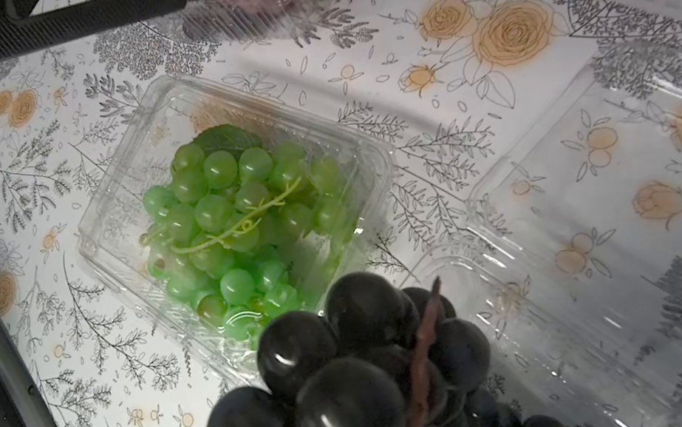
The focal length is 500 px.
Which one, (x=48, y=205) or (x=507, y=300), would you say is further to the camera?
(x=48, y=205)

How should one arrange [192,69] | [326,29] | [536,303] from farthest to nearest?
1. [192,69]
2. [326,29]
3. [536,303]

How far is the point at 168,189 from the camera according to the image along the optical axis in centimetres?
30.5

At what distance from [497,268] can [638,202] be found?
7.1 centimetres

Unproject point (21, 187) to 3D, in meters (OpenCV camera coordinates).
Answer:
(-0.318, -0.024, 0.450)

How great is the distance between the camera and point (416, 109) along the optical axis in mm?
334

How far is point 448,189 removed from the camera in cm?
30.9

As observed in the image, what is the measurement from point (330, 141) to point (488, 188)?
0.10 meters

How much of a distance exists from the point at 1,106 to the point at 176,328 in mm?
369

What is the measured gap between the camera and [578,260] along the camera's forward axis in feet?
0.91

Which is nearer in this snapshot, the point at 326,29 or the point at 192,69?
the point at 326,29

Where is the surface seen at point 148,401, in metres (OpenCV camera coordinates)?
(-0.135, 0.123, 0.323)

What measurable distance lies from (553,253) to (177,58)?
33.0 cm

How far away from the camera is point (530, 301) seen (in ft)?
0.90

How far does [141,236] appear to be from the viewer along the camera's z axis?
0.36m

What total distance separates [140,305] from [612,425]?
0.969 feet

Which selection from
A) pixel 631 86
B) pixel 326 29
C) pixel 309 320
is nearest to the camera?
pixel 309 320

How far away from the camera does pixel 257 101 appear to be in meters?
0.38

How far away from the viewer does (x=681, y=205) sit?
27.2cm

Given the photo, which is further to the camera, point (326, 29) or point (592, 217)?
point (326, 29)

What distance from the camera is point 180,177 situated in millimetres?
294

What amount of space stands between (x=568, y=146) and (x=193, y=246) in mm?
213

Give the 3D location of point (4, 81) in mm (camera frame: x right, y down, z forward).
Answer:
(-390, -142, 526)
